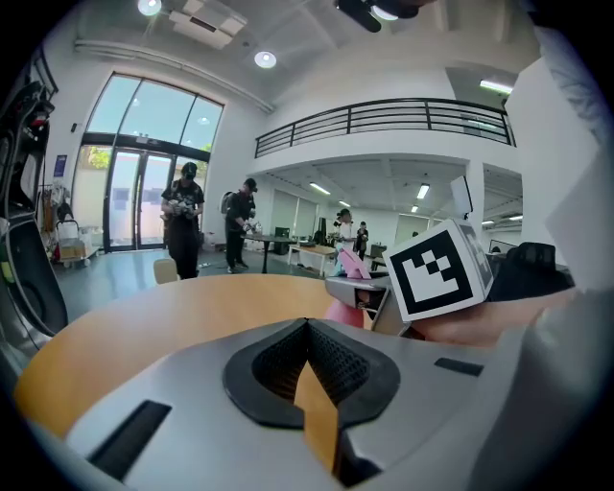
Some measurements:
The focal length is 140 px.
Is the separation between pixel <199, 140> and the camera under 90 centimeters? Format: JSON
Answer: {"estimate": false}
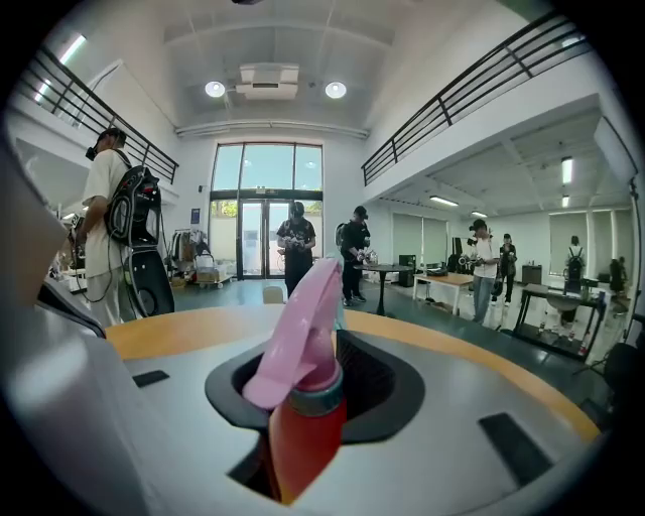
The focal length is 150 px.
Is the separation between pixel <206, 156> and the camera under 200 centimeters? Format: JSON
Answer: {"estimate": false}
